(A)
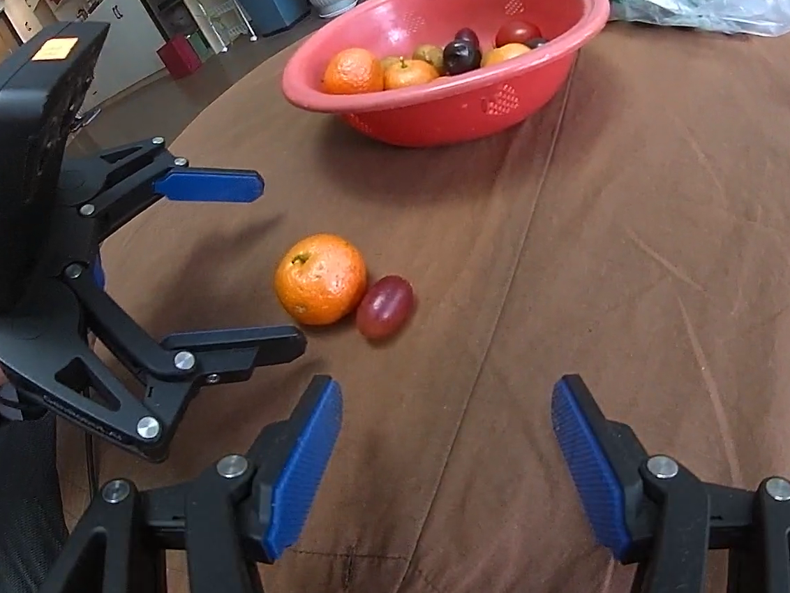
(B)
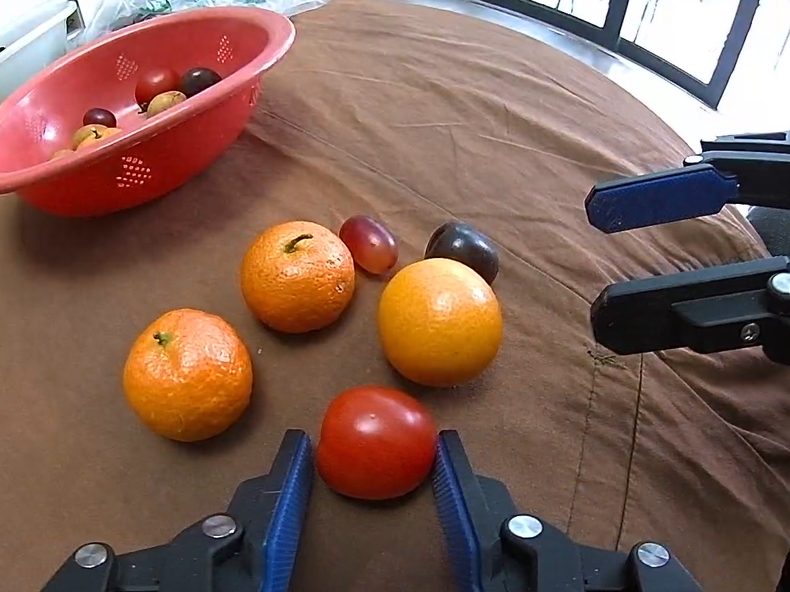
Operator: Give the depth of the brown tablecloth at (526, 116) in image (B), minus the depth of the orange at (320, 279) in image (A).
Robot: 7.2cm.
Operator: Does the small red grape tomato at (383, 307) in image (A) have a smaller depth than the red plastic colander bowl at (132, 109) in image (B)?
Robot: Yep.
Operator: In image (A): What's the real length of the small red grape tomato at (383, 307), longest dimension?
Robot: 2.8cm.
